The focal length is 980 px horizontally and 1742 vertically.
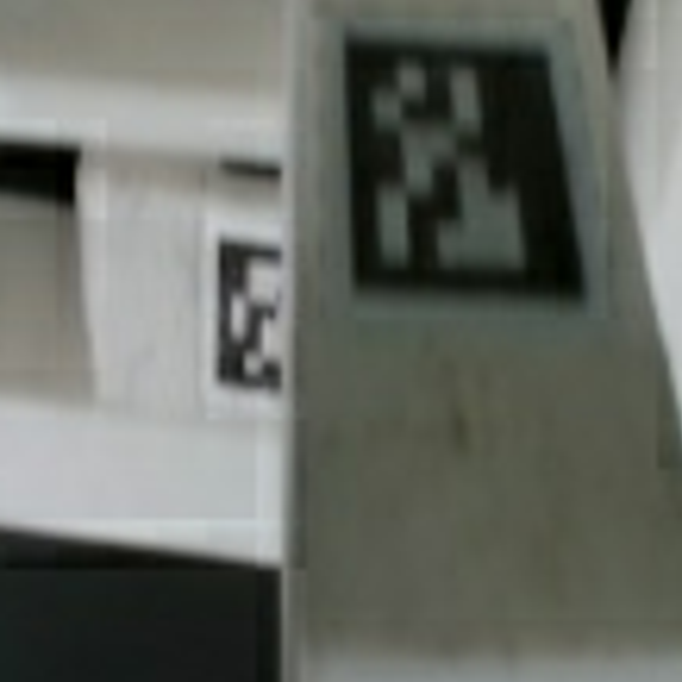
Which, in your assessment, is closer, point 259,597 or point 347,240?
point 347,240

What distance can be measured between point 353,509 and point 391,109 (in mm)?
26

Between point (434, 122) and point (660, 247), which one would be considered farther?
point (660, 247)

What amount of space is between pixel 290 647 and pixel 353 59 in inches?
1.37

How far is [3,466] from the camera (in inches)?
7.02

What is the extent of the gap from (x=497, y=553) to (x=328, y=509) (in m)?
0.012

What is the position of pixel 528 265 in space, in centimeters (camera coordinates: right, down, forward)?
(1.6, -0.4, 8.2)

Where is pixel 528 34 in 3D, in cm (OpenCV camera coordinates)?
(1.8, -1.6, 9.5)

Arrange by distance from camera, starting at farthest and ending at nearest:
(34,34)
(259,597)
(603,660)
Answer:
(259,597) > (34,34) > (603,660)

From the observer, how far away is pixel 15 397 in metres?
0.173

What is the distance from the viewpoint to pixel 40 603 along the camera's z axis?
0.785 ft

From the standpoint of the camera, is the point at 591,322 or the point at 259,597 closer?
the point at 591,322

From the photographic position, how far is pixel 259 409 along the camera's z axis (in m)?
0.171

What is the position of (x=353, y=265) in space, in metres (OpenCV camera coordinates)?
(0.001, -0.003, 0.081)

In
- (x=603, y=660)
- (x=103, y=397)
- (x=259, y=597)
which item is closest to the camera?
(x=603, y=660)

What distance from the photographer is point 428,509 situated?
2.82 inches

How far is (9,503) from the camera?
18.2 centimetres

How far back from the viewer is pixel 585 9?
0.097 m

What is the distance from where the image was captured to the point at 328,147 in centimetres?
8.6

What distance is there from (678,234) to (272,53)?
0.211ft

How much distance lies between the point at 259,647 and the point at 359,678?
0.593 feet

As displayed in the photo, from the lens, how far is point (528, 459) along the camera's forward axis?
74 mm
